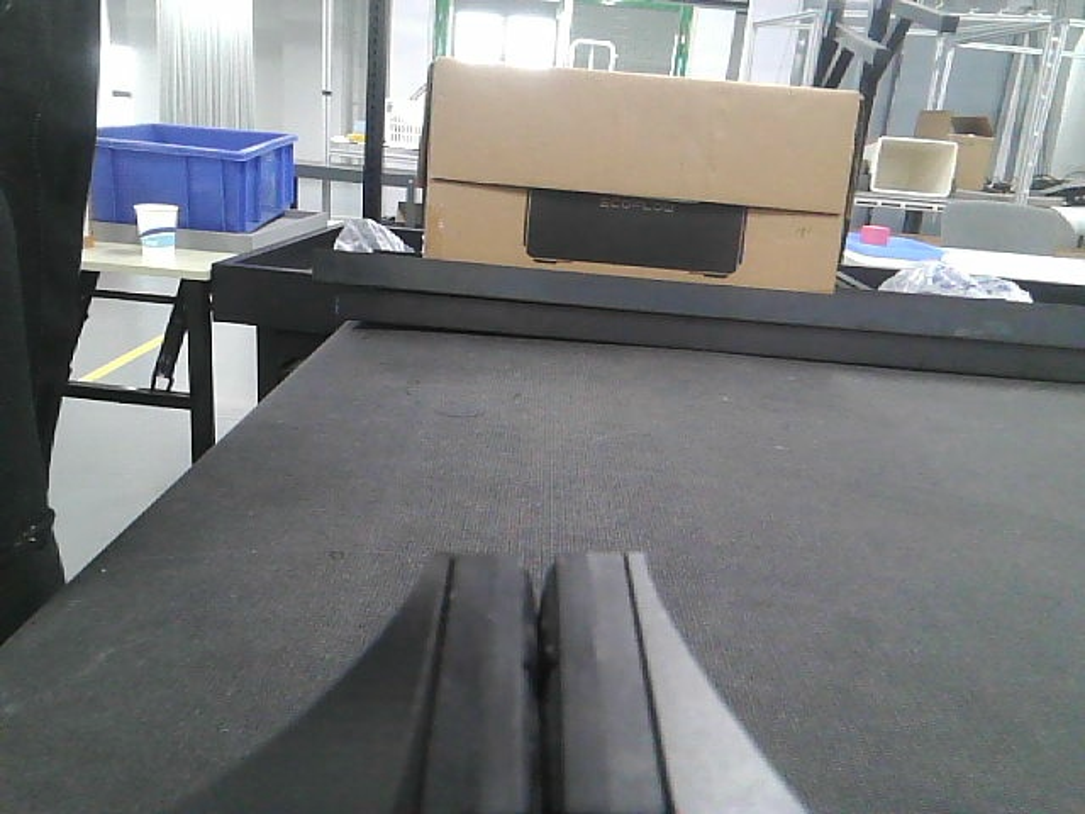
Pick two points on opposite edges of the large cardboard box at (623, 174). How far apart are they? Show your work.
Actual size: about 44.9 cm
Edges: (426, 159), (846, 192)
Size in the image = sqrt((846 - 426)^2 + (192 - 159)^2) = 421 px
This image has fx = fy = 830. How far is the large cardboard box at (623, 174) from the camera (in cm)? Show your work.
Depth = focal length * actual size / size in the image = 830 * 44.9 / 421 = 88.5 cm
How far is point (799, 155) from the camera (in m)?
0.889
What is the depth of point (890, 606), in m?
0.441
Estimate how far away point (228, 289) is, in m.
1.121
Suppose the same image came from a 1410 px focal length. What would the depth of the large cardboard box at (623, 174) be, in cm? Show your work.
Depth = focal length * actual size / size in the image = 1410 * 44.9 / 421 = 150.4 cm
